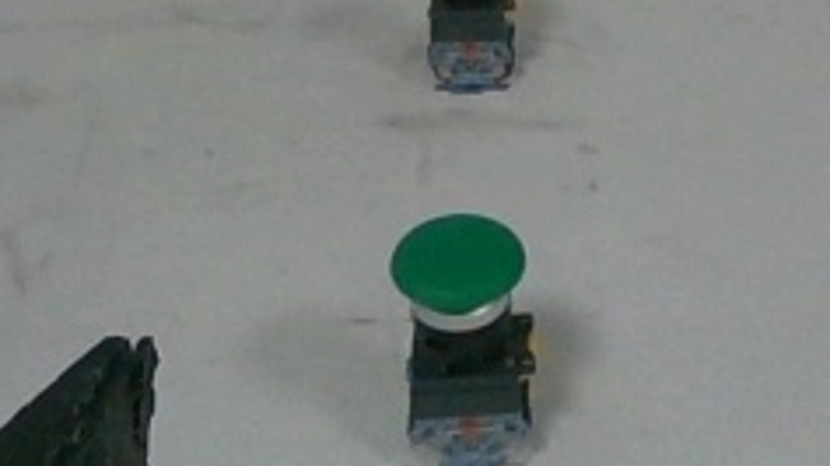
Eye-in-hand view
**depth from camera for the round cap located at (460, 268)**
~39.2 cm

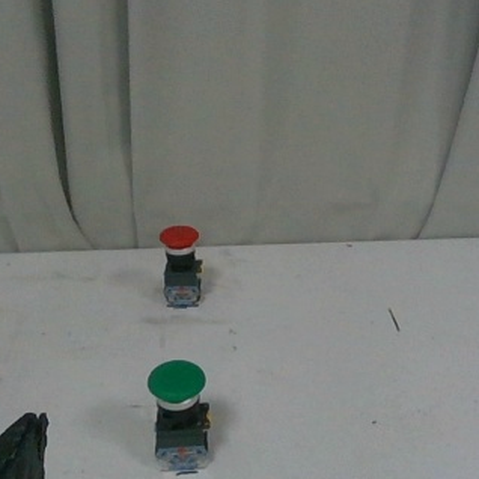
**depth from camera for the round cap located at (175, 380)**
~39.5 cm

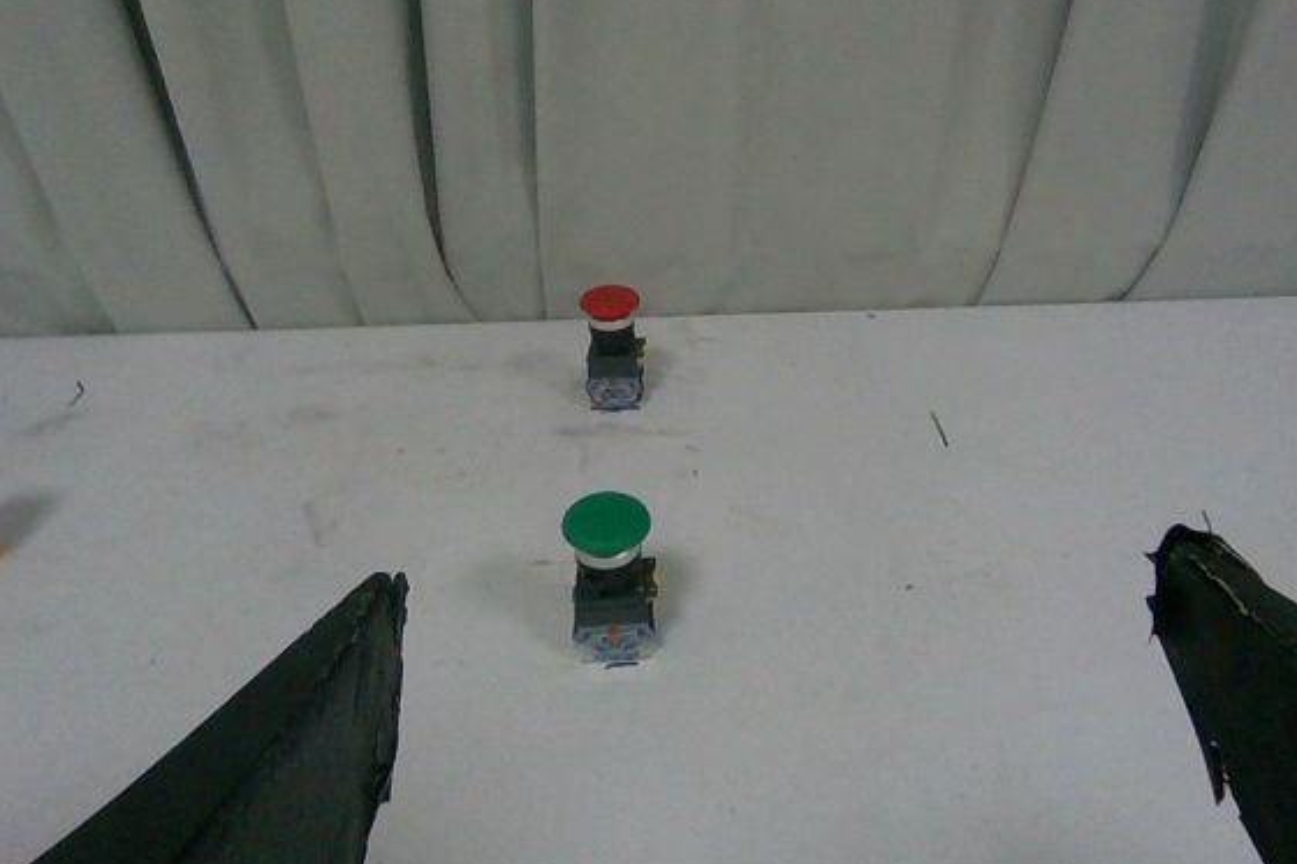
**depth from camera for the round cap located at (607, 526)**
~39.3 cm

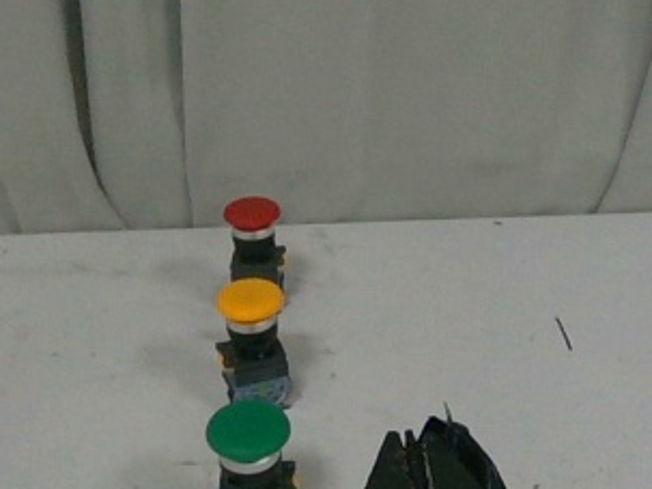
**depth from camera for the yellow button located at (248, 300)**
~47.4 cm

